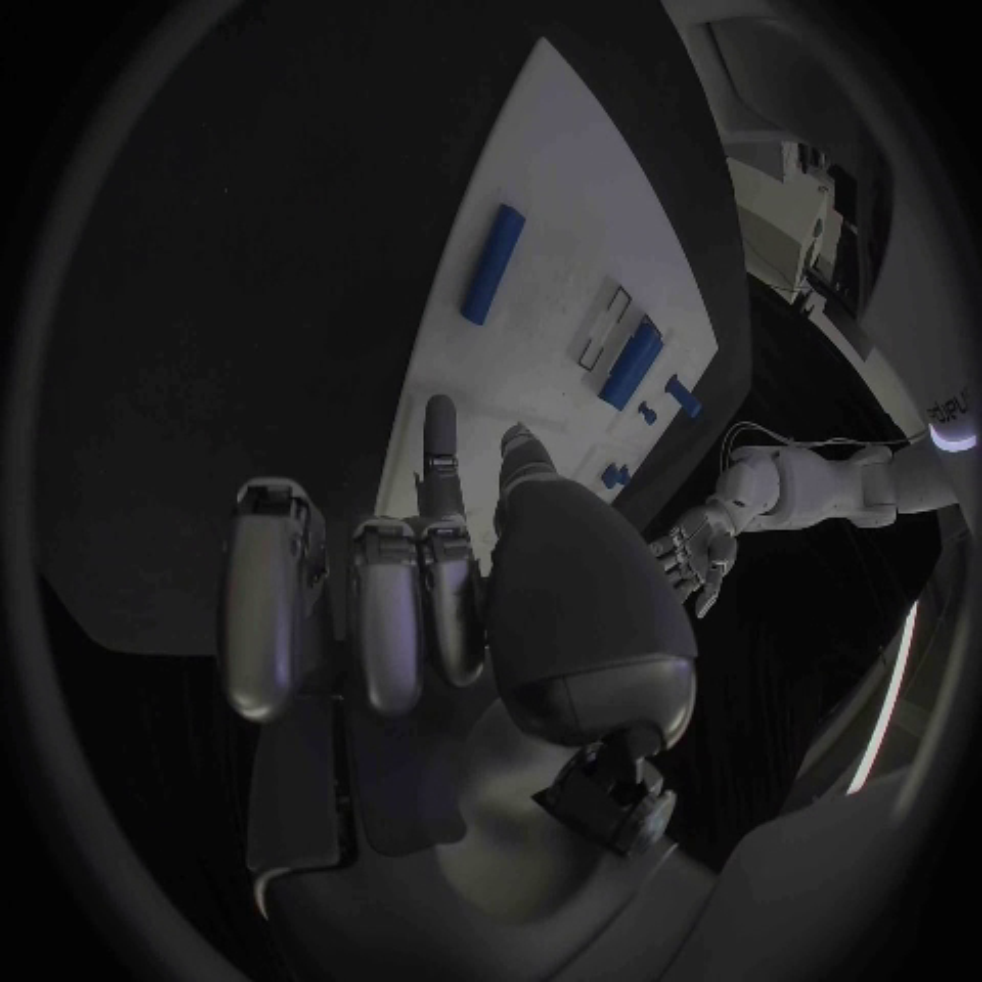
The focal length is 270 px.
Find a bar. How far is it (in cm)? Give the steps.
Pixel: (492, 264)
Endpoints: (469, 319), (513, 209)
Apparent size = sqrt((513 - 469)^2 + (319 - 209)^2) = 118 px
True size: about 5.1 cm
Depth = focal length * true size / apparent size = 270 * 5.1 / 118 = 11.7 cm
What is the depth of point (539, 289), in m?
0.150
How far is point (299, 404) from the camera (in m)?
0.132
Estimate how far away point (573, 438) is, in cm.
26.0
